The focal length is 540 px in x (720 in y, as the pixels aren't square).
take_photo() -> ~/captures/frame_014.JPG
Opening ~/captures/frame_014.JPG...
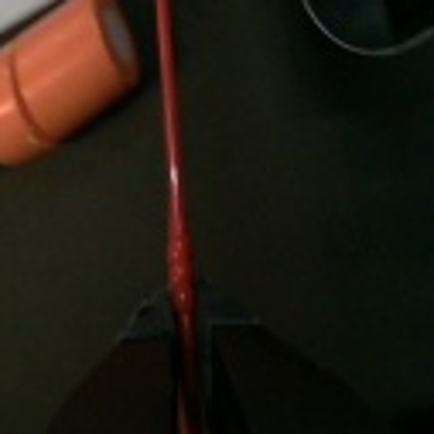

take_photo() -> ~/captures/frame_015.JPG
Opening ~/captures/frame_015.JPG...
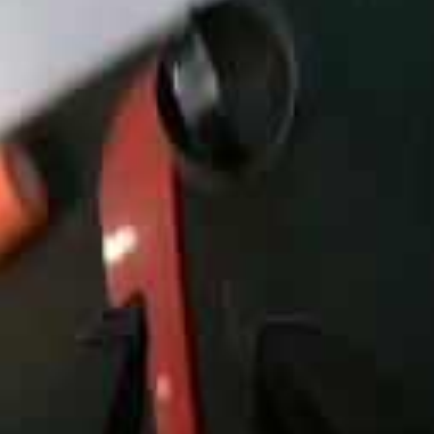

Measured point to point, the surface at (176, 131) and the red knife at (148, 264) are 2.3 in apart.
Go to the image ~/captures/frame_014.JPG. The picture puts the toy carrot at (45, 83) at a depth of 7.8 in.
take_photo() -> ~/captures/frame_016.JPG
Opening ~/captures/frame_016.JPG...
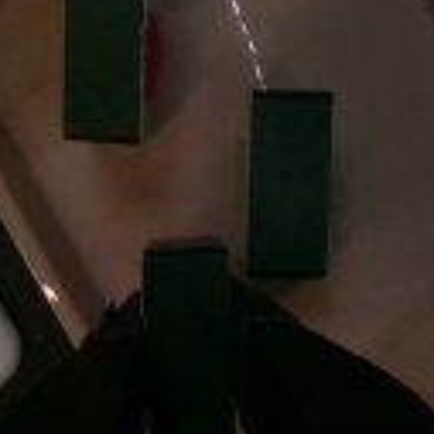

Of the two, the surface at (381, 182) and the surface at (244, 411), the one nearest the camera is the surface at (244, 411).
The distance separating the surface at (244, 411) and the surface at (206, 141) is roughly 2.9 in.
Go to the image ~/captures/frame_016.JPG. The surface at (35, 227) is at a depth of 6.6 in.
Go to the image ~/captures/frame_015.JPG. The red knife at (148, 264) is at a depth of 9.8 in.
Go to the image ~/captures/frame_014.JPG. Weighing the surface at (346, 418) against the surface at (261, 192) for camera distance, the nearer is the surface at (346, 418).
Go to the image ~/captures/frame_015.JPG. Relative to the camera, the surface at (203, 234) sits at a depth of 9.7 in.
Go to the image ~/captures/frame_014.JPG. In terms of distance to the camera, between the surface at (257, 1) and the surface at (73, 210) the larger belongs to the surface at (73, 210).
